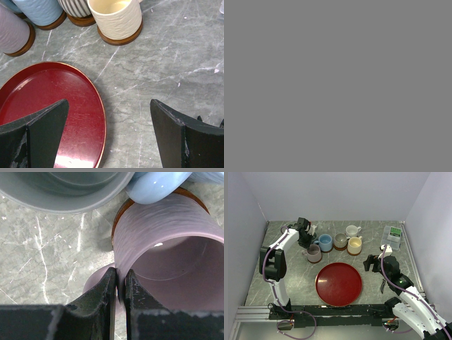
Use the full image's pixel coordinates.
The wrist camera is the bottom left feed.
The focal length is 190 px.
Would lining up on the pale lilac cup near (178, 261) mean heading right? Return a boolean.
true

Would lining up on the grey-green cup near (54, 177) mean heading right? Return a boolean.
false

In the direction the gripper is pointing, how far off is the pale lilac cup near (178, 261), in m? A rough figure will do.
Still 0.04 m.

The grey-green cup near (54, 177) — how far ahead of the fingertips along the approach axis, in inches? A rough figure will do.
3 in or so.

